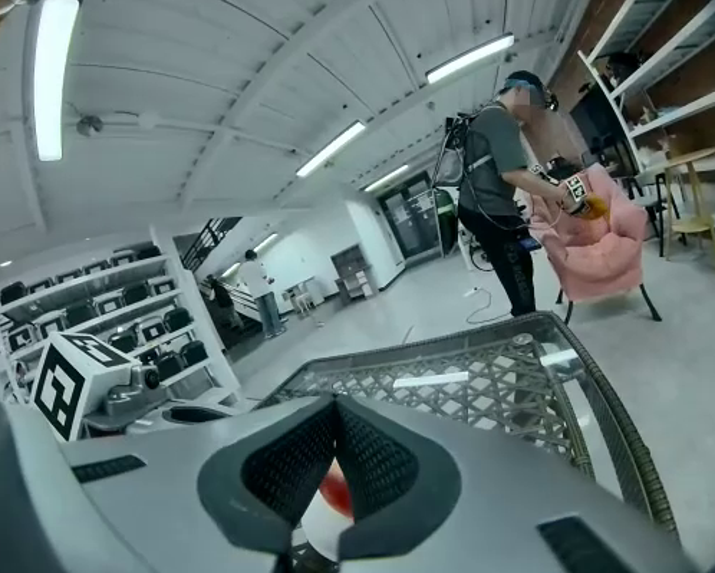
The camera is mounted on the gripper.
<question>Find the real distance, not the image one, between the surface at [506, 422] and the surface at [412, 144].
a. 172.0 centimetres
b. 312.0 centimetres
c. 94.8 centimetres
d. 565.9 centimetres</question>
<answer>d. 565.9 centimetres</answer>
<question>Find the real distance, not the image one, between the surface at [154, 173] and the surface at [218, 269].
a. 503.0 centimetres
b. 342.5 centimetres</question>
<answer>b. 342.5 centimetres</answer>
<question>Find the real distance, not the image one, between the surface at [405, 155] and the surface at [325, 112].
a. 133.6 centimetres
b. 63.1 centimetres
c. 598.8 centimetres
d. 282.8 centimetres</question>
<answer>d. 282.8 centimetres</answer>
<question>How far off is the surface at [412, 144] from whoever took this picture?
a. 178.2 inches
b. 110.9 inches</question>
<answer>a. 178.2 inches</answer>
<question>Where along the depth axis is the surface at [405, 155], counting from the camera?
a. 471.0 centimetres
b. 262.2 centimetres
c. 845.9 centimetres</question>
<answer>a. 471.0 centimetres</answer>
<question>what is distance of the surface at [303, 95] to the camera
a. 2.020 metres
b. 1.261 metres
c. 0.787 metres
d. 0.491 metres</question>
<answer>a. 2.020 metres</answer>
